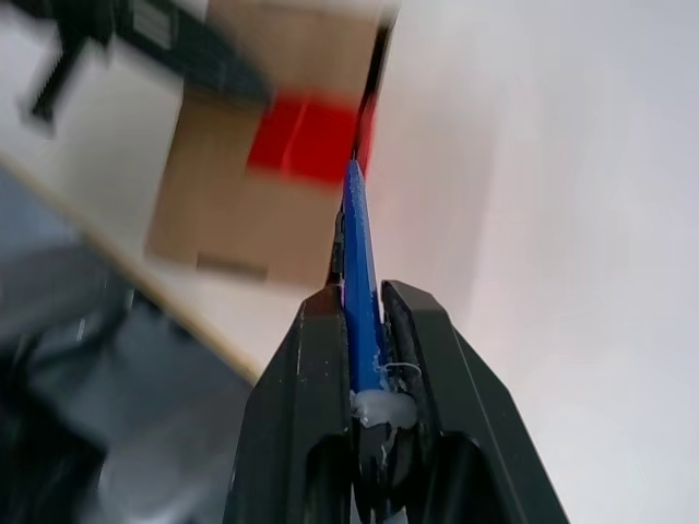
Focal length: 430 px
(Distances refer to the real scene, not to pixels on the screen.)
Euclidean the point at 481,269–the point at 364,401:
0.215 m
measured depth of the point at 177,30:
0.166 m
sensor-to-point at 493,226 distance:
0.265 m
depth at the point at 481,269:
0.262 m
the point at 350,357 camera distance:
0.070 m
direct distance the point at 326,300–the point at 377,478:
0.032 m
the point at 350,357–the point at 493,226 distance:
0.218 m
